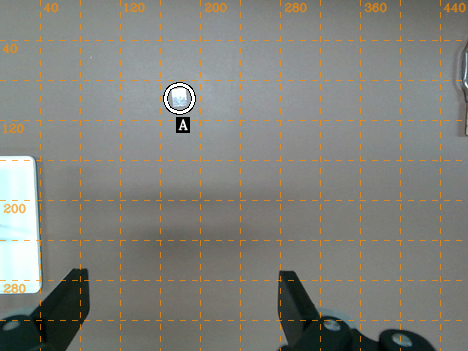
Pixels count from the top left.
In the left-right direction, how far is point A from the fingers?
It's 0.034m left.

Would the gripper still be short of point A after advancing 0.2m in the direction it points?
yes

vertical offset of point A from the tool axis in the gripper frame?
Should be 0.126m up.

